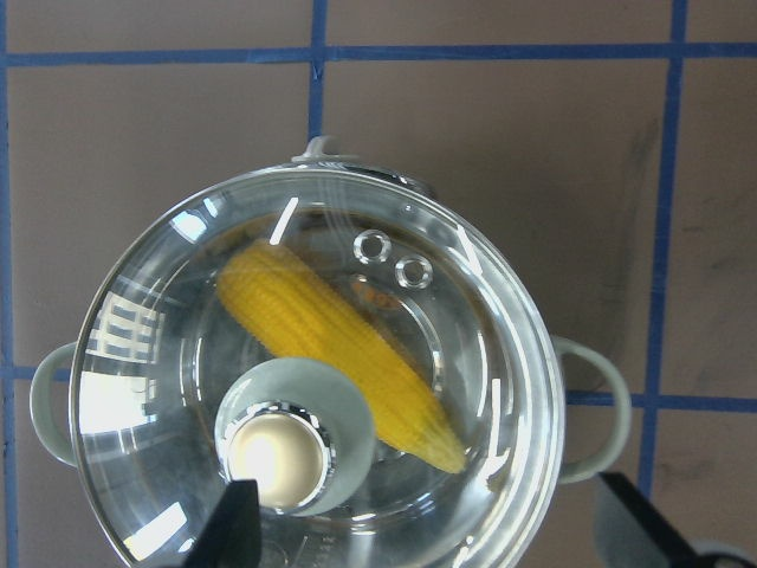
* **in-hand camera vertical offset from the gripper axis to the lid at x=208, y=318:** Up 1 inch.
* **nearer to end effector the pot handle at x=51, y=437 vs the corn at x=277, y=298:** The corn.
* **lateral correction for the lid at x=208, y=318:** Left.
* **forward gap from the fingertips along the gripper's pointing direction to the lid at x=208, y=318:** 7 inches.
